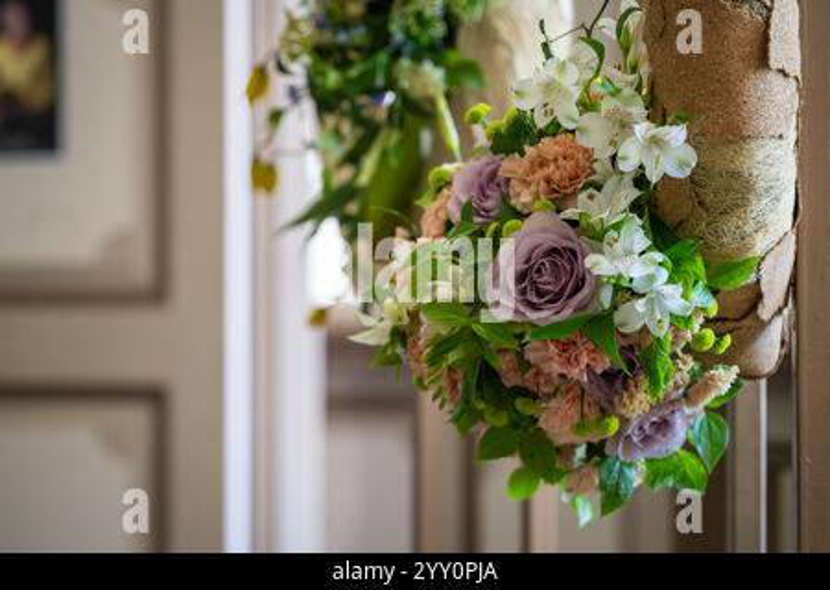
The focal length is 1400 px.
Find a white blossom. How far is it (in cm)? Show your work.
Position in the image: (605, 201)
Edge pixels: (563, 218), (635, 187)
Size in pixels = sqrt((635 - 563)^2 + (218 - 187)^2) = 78 px
Physical size: about 5.1 cm
Distance from the camera = focal length * physical size / size in pixels = 1400 * 5.1 / 78 = 91.5 cm
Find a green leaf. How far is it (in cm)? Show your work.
Position in the image: (561, 329)
Edge pixels: (528, 338), (594, 316)
Size in pixels = sqrt((594 - 528)^2 + (338 - 316)^2) = 70 px
Physical size: about 4.5 cm
Distance from the camera = focal length * physical size / size in pixels = 1400 * 4.5 / 70 = 90.0 cm
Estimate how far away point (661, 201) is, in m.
0.95
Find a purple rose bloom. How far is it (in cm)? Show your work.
Position in the image: (541, 273)
Edge pixels: (511, 318), (570, 227)
Size in pixels = sqrt((570 - 511)^2 + (318 - 227)^2) = 108 px
Physical size: about 7.0 cm
Distance from the camera = focal length * physical size / size in pixels = 1400 * 7.0 / 108 = 90.7 cm
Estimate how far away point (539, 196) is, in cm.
94.6
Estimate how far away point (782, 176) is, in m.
0.94
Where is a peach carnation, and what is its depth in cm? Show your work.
Position in the image: (548, 170)
Edge pixels: (509, 188), (592, 152)
Size in pixels = sqrt((592 - 509)^2 + (188 - 152)^2) = 90 px
Physical size: about 6.1 cm
Distance from the camera = focal length * physical size / size in pixels = 1400 * 6.1 / 90 = 94.9 cm
